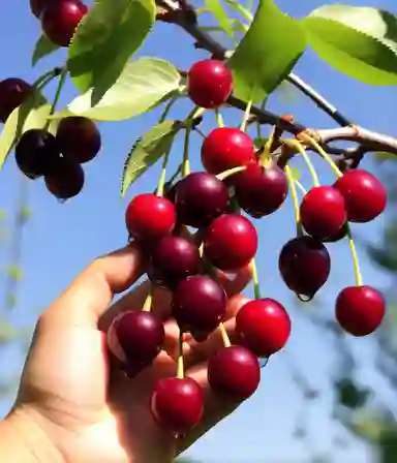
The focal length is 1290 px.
Q: Planning a pinch grasp on the cherry located at (135, 339): how wide is it? Give it in cm.
A: approximately 2.3 cm
Q: longest dimension the cherry stem located at (294, 201)
Give it in cm.
A: approximately 3.0 cm
Q: The cherry stem located at (294, 201) — how wide is it in reality? Give it in cm.
A: approximately 0.2 cm
